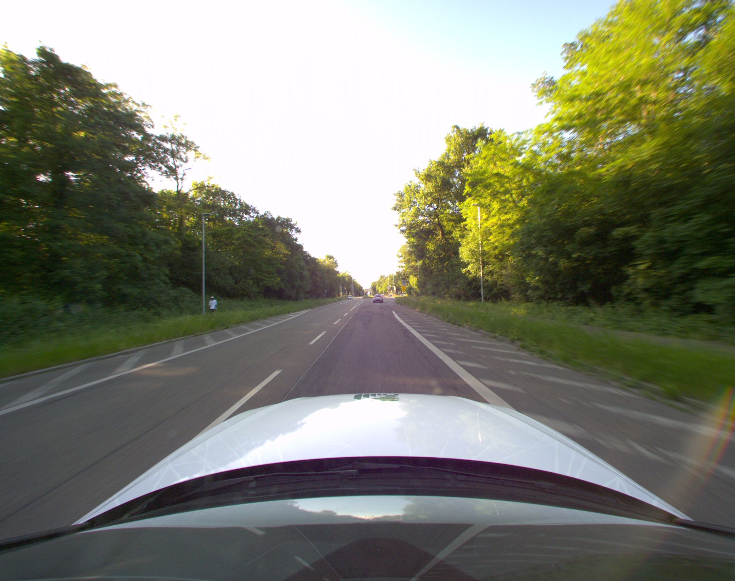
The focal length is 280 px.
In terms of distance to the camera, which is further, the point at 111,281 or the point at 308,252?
the point at 308,252

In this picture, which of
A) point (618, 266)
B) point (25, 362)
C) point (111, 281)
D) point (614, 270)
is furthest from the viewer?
point (111, 281)

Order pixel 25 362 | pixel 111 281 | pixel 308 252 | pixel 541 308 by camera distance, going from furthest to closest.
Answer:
pixel 308 252, pixel 111 281, pixel 541 308, pixel 25 362

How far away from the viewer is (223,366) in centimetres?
630

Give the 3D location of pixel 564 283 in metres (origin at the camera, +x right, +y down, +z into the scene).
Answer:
(9.57, -0.26, 13.74)

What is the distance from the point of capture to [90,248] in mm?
16171

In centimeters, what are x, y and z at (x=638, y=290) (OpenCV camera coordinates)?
(947, 6, 979)

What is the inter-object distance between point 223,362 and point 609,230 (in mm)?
13678

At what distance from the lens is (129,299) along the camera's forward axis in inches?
672

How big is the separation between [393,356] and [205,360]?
4.85 m

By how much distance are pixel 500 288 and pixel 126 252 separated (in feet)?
89.3

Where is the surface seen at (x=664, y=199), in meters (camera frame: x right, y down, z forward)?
(8.79, -2.66, 8.28)

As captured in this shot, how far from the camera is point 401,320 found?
16.7 m

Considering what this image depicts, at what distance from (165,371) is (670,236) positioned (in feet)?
44.0

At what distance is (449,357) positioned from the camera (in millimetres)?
6800

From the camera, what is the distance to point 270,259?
130 ft

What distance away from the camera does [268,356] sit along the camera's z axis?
23.4 ft

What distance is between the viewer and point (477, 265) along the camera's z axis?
914 inches

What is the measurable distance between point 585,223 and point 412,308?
19.3 m

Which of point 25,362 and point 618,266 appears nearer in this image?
point 25,362

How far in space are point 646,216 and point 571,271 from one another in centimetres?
620

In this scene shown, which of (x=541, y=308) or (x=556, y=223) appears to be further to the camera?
(x=541, y=308)

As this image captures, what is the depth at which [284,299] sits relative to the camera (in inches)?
1899
